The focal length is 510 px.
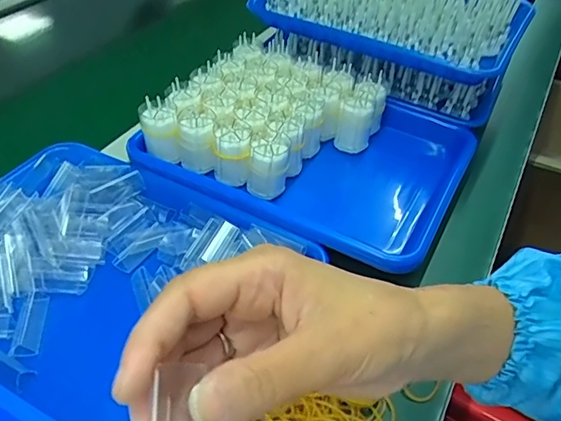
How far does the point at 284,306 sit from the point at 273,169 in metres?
0.30

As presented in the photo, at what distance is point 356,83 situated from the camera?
58.9 cm

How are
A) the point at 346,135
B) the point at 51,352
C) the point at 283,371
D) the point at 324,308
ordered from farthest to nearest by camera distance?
the point at 346,135, the point at 51,352, the point at 324,308, the point at 283,371

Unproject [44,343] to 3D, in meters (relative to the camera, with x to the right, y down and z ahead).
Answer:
(-0.189, 0.106, 0.410)

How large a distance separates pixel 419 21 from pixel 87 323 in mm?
513

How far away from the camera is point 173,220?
498 mm

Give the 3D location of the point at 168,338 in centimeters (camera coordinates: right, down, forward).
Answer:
(-3.9, 4.5, 18.2)

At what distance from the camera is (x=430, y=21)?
2.047ft

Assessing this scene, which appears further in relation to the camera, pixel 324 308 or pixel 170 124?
pixel 170 124

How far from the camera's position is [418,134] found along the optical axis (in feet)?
2.06

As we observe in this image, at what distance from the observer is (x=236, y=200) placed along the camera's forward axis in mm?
495

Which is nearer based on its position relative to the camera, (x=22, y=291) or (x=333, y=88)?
(x=22, y=291)

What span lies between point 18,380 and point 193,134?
0.884 ft

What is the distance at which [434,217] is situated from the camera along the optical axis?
52.5 centimetres

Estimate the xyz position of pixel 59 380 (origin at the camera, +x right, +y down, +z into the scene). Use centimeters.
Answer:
(-16.8, 13.0, 39.0)

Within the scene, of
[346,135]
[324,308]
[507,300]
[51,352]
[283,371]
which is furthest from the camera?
[346,135]

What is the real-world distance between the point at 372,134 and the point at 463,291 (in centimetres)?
37.3

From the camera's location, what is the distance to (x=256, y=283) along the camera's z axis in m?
0.20

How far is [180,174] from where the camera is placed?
52.2cm

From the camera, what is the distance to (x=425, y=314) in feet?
0.73

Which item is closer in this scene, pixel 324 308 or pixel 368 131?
pixel 324 308

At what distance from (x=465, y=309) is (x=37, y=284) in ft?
1.14
